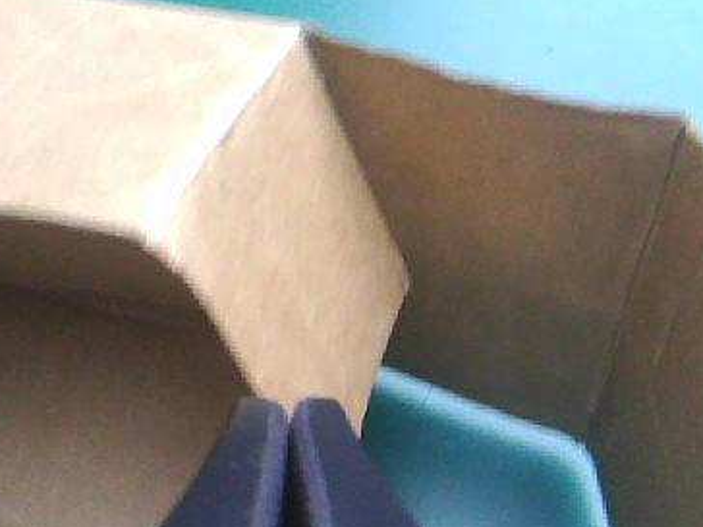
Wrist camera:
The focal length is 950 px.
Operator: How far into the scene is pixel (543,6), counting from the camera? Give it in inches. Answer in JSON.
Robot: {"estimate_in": 20.3}
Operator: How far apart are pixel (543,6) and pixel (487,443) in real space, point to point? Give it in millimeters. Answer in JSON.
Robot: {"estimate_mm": 246}
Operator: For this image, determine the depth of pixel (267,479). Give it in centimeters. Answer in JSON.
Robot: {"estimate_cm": 9.7}
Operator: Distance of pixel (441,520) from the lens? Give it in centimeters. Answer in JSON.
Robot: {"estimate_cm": 38.0}
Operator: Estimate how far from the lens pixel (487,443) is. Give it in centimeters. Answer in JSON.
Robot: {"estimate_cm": 39.7}
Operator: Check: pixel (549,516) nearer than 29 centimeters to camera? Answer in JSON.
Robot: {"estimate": false}
